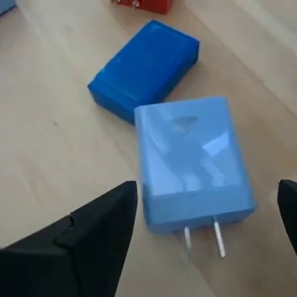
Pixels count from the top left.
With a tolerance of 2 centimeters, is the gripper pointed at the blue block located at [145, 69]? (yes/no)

no

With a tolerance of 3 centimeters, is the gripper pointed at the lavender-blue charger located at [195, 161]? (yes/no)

yes

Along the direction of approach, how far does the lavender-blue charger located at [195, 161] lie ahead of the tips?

Something like 0.8 centimeters.

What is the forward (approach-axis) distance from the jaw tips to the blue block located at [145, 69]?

Around 5.7 centimeters forward.

